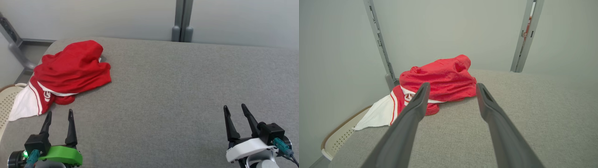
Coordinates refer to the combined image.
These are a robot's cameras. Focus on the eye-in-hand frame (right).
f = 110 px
Prompt: depth of pixel (407, 54)
Measure in cm.
Response: 89.9 cm

Prompt: Tell me the distance between the camera and the garment near (439, 79). Measure in cm.
Response: 29.7 cm

Prompt: Could you estimate how far pixel (499, 147) is from the camera (cm)?
Response: 6.1 cm

Prompt: depth of pixel (437, 129)
Measure in cm.
Response: 25.6 cm

Prompt: What depth does the camera see pixel (337, 110) at (cm)?
Response: 50.4 cm

